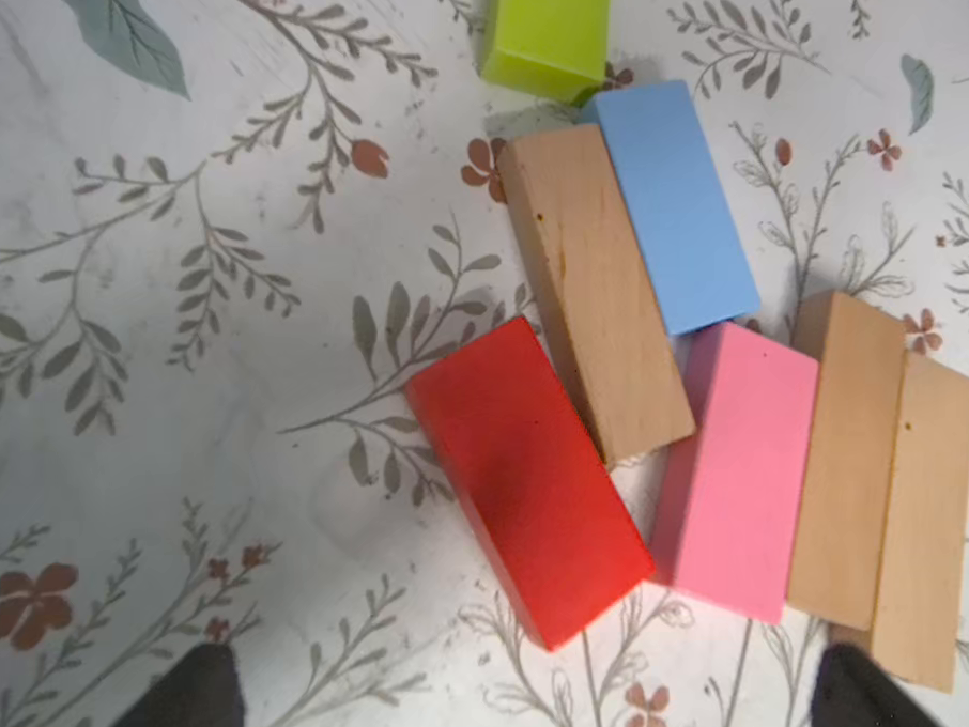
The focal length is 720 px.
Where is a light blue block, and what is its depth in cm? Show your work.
Location: (697, 265)
Endpoints: (630, 88), (711, 324)
Span in the image = √((711 - 630)² + (324 - 88)²) = 250 px
Real span ≈ 6.0 cm
Distance from the camera = focal length · real span / span in the image = 720 · 6.0 / 250 = 17.3 cm
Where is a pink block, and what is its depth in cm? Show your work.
Location: (733, 470)
Endpoints: (667, 460), (803, 481)
Span in the image = √((803 - 667)² + (481 - 460)²) = 138 px
Real span ≈ 3.3 cm
Distance from the camera = focal length · real span / span in the image = 720 · 3.3 / 138 = 17.2 cm
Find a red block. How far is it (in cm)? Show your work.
Location: (512, 444)
Endpoints: (468, 518), (595, 452)
Span in the image = √((595 - 468)² + (518 - 452)²) = 143 px
Real span ≈ 3.1 cm
Distance from the camera = focal length · real span / span in the image = 720 · 3.1 / 143 = 15.6 cm
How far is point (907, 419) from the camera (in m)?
0.188
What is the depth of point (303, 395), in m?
0.158
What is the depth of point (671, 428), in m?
0.166
